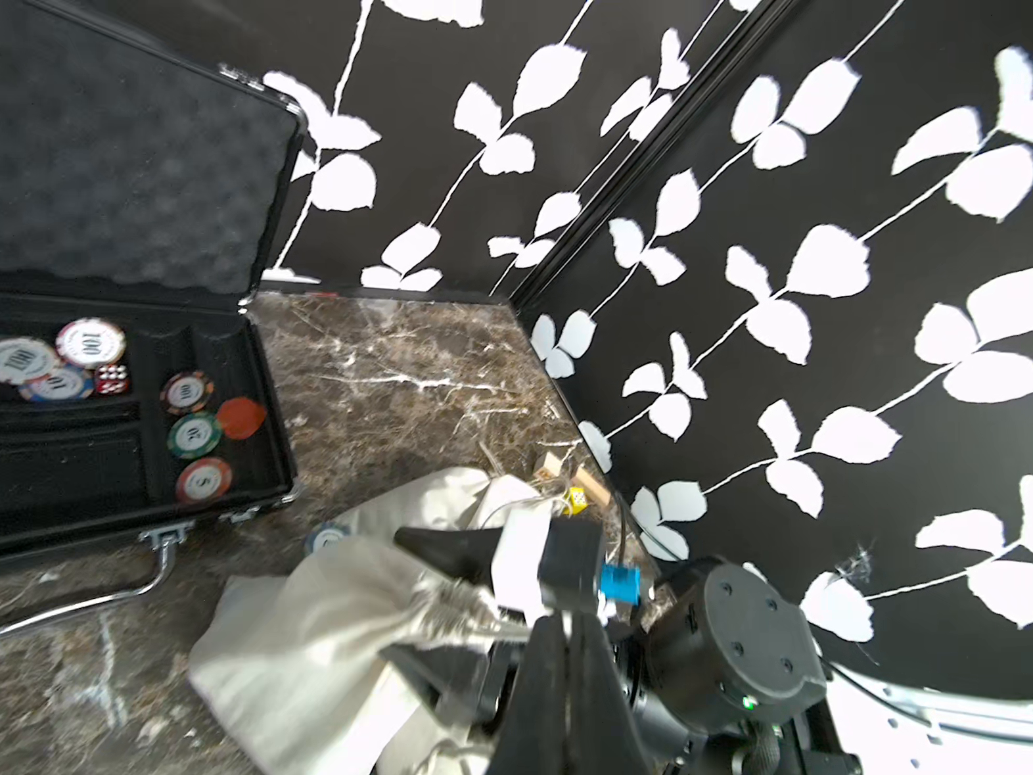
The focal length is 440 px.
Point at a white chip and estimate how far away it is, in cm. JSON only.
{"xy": [91, 340], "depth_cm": 37.4}
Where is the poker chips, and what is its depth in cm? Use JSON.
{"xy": [52, 365], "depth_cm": 35.5}
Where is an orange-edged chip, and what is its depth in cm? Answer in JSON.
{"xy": [202, 479], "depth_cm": 37.6}
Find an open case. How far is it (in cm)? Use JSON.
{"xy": [269, 436], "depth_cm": 43.0}
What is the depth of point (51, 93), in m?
0.292
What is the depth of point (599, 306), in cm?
87.1
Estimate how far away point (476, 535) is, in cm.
25.9
